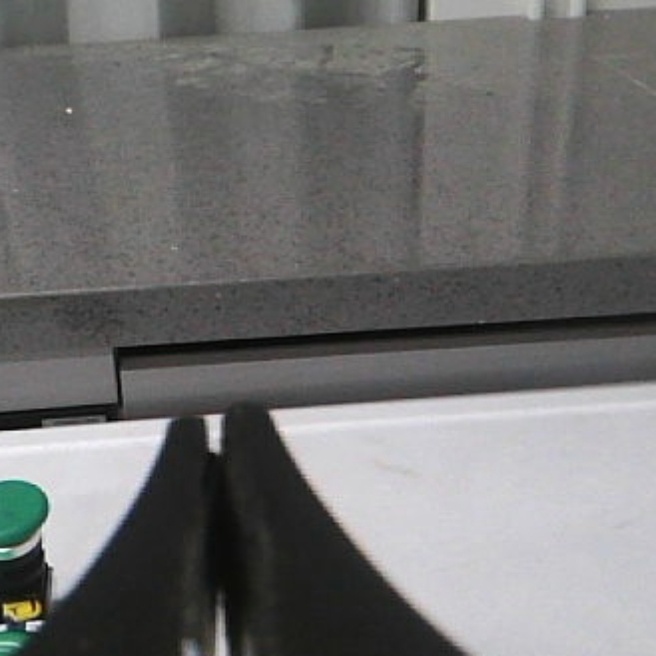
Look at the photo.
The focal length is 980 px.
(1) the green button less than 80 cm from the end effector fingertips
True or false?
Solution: true
